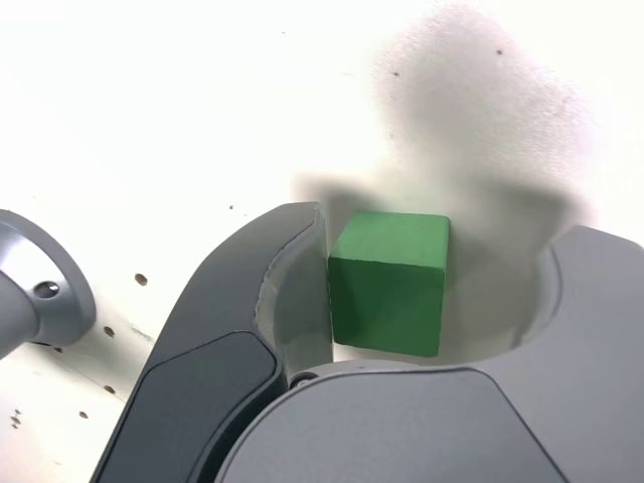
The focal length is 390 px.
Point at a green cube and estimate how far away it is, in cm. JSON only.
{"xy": [390, 288], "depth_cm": 13.3}
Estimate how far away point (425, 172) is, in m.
0.153
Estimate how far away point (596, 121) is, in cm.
12.7
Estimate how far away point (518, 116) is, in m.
0.134
